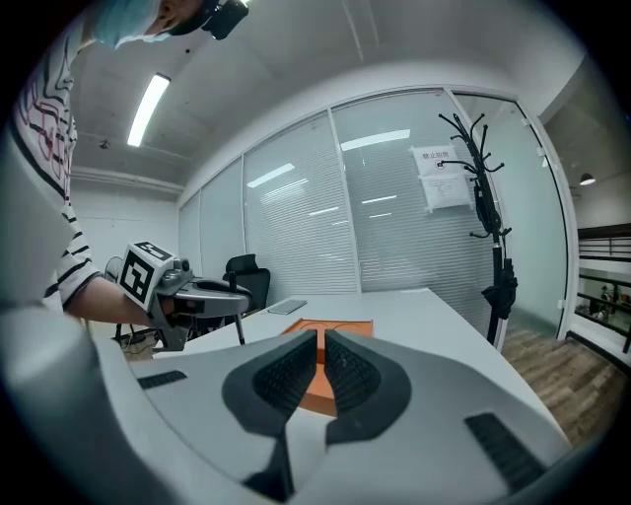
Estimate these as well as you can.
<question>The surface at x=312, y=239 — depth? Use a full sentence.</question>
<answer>Looking through the camera, the surface at x=312, y=239 is about 1167 mm away.</answer>
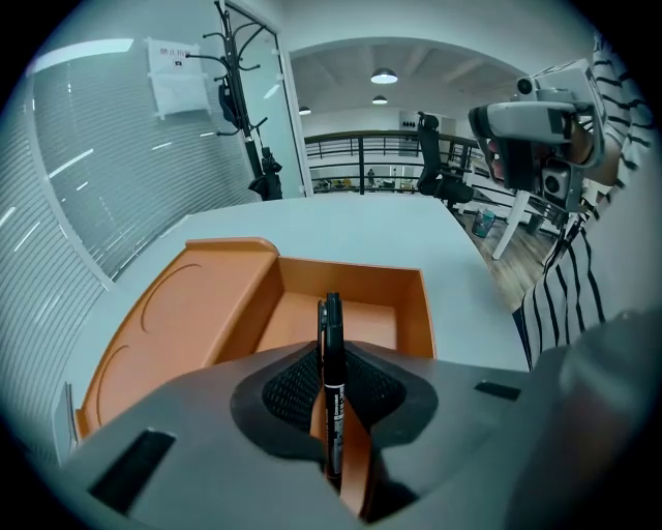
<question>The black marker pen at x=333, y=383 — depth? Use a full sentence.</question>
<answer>Looking through the camera, the black marker pen at x=333, y=383 is about 90 mm away.</answer>
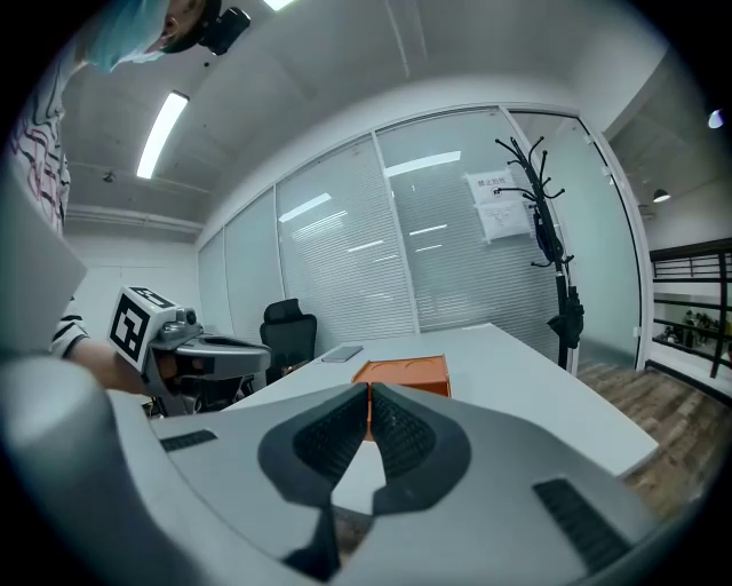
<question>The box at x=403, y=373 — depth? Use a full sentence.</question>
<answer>Looking through the camera, the box at x=403, y=373 is about 436 mm away.</answer>
